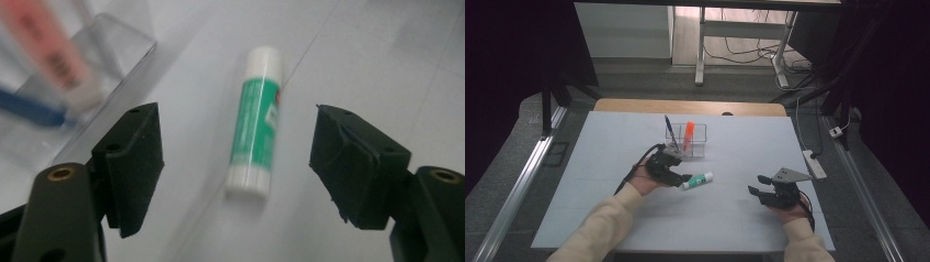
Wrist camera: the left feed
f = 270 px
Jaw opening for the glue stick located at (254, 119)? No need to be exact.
My estimate is 2 cm.
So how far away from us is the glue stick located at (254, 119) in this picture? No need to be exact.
Estimated at 16 cm.
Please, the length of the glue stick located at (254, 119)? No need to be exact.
I'd say 10 cm.
